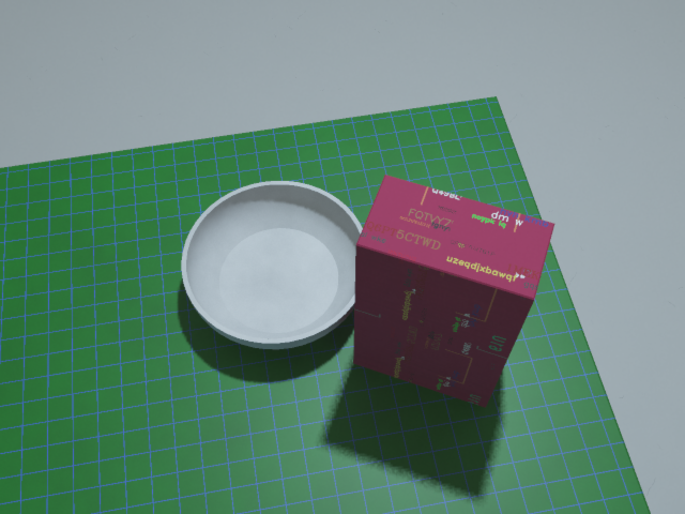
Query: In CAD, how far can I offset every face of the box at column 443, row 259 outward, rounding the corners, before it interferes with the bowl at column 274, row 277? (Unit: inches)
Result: 0.3 inches.
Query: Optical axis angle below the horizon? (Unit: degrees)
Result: 60 degrees.
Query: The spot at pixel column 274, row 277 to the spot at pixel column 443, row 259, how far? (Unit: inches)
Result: 8.3 inches.
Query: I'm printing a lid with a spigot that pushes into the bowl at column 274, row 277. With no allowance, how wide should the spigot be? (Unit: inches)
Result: 5.2 inches.
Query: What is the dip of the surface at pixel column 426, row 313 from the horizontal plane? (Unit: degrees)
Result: 90 degrees.
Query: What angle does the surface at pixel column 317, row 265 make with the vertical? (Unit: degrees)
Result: 90 degrees.
